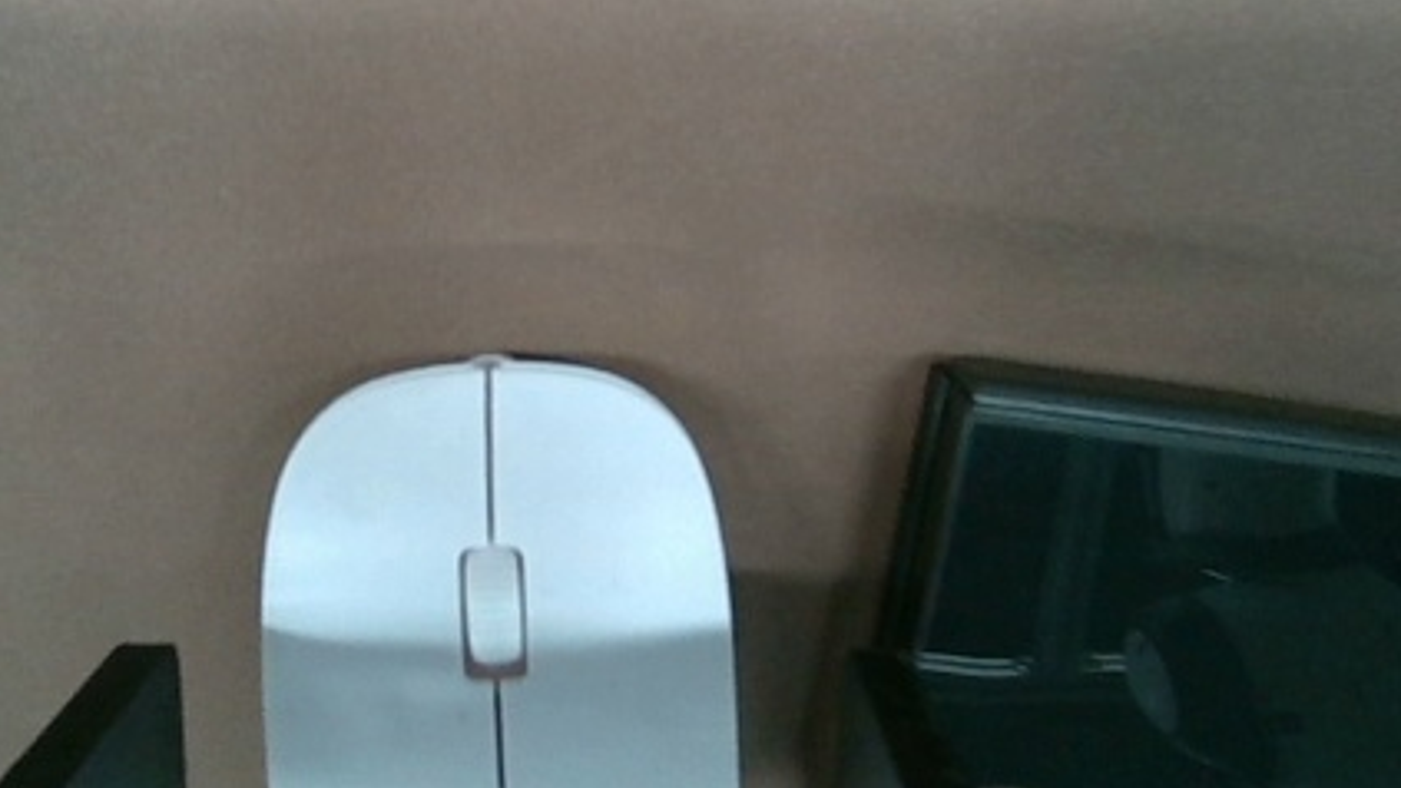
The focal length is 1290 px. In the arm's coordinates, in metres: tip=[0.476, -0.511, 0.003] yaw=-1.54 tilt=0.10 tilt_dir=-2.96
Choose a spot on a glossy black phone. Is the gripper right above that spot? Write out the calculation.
Glossy black phone: pixel (1217, 610)
Where the gripper would land: (509, 737)
Gap right in the picture ≈ 0.089 m
Gap up in the picture ≈ 0.017 m
Picture right, in the arm's axes = (cos(yaw), sin(yaw)) = (cos(-1.54), sin(-1.54)) = (0.031, -1.000)
Picture up, in the arm's axes = (-sin(yaw), cos(yaw)) = (1.000, 0.031)
Move = gap right × picture right + gap up × picture up = 0.089 × (0.031, -1.000) + 0.017 × (1.000, 0.031) = (0.020, -0.088) m
New position = tip + move = (0.476, -0.511) + (0.020, -0.088) = (0.496, -0.599) m
Length of the move = √(0.020² + (-0.088)²) = 0.090 m
Lined up (within 0.02 m)? 0.090 ≥ 0.02, so no
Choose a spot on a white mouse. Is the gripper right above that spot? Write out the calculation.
White mouse: pixel (488, 687)
Where the gripper would land: (509, 737)
Gap right in the picture ≈ -0.001 m
Gap up in the picture ≈ 0.017 m
Picture right, in the arm's axes = (cos(yaw), sin(yaw)) = (cos(-1.54), sin(-1.54)) = (0.031, -1.000)
Picture up, in the arm's axes = (-sin(yaw), cos(yaw)) = (1.000, 0.031)
Move = gap right × picture right + gap up × picture up = -0.001 × (0.031, -1.000) + 0.017 × (1.000, 0.031) = (0.017, 0.002) m
New position = tip + move = (0.476, -0.511) + (0.017, 0.002) = (0.493, -0.509) m
Length of the move = √(0.017² + 0.002²) = 0.017 m
Lined up (within 0.02 m)? 0.017 < 0.02, so yes
